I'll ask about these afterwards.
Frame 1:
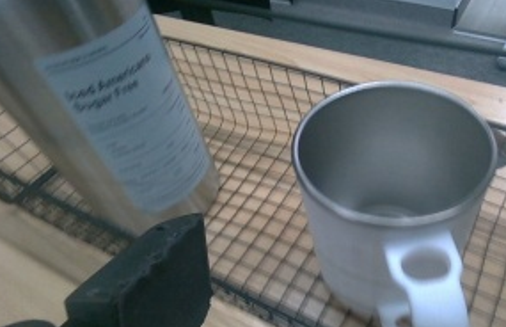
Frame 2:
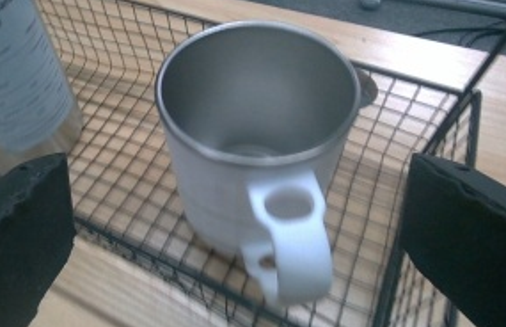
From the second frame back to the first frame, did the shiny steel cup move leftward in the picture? no
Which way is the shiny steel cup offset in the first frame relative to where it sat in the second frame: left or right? right
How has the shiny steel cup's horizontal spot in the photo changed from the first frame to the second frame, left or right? left
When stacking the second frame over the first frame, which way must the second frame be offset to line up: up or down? down
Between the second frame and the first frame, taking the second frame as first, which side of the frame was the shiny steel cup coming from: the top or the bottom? the top
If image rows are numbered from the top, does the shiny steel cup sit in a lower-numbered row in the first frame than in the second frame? no
